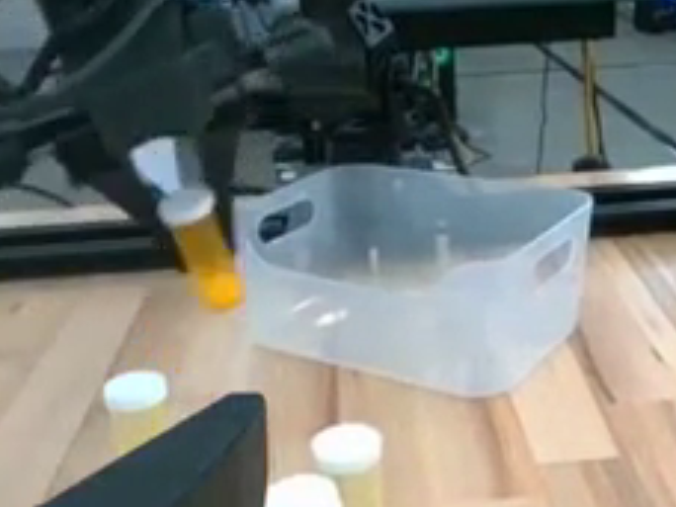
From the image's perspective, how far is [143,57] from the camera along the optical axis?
1.312ft

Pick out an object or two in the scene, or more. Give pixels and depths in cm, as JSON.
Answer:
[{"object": "held bottle", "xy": [203, 247], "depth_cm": 48.9}]

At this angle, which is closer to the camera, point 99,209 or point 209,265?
point 209,265

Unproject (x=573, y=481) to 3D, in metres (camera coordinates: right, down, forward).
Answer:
(0.110, 0.106, 0.437)

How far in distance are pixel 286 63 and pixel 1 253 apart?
0.38 m

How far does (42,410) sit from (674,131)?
3483mm

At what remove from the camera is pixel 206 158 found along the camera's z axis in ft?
1.54

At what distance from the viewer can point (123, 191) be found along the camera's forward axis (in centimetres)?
46.9

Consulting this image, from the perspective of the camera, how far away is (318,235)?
0.68m

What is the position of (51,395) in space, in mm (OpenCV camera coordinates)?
(-162, 82, 569)

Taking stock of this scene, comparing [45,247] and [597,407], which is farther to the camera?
[45,247]

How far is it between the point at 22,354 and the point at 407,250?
10.29 inches

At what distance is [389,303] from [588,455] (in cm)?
13.4

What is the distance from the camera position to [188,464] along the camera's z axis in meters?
0.09

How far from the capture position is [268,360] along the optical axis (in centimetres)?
58.6

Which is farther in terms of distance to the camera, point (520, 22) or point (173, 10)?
point (520, 22)

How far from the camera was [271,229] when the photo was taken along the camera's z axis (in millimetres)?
629

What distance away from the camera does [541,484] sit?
1.435 ft
